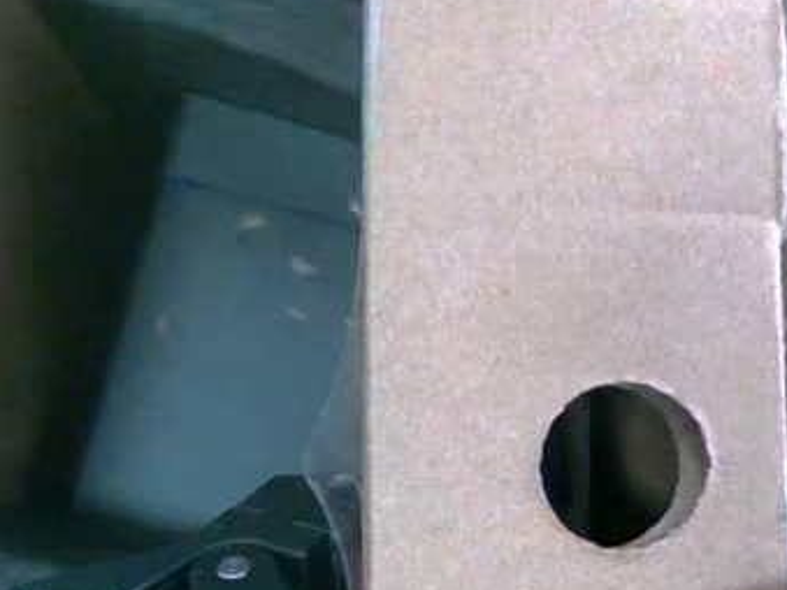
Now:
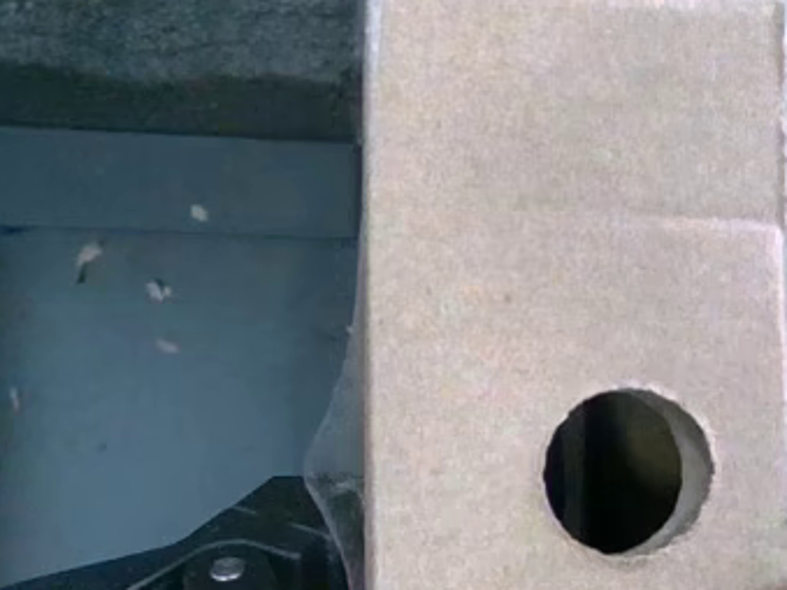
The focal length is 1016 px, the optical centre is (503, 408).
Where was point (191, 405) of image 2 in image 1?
[305, 369]
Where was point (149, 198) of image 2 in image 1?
[316, 189]
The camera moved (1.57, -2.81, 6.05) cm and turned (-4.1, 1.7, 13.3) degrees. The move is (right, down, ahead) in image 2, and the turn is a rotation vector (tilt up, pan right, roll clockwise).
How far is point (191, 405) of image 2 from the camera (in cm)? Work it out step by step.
Same point in image 1: (305, 369)
Lens distortion: small
Corrected for the turn = (305, 369) rotated by (4.1, -1.7, -13.3) degrees = (261, 347)
Disparity in x = 261 − 191 = 70 px
Pixels from centre = 261 − 503 = -242 px
Depth = (focal length × move right − pixels from centre × move ahead) ÷ disparity = (1016 × 1.57 − (-242) × 6.05) ÷ 70 = (1595.12 − (-1464.1)) ÷ 70 = 3059.22 ÷ 70 = 43.7 cm
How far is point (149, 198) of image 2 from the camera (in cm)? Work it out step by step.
Same point in image 1: (316, 189)
Lens distortion: small
Corrected for the turn = (316, 189) rotated by (4.1, -1.7, -13.3) degrees = (226, 165)
Disparity in x = 226 − 149 = 77 px
Pixels from centre = 226 − 503 = -277 px
Depth = (focal length × move right − pixels from centre × move ahead) ÷ disparity = (1016 × 1.57 − (-277) × 6.05) ÷ 77 = (1595.12 − (-1675.85)) ÷ 77 = 3270.97 ÷ 77 = 42.5 cm
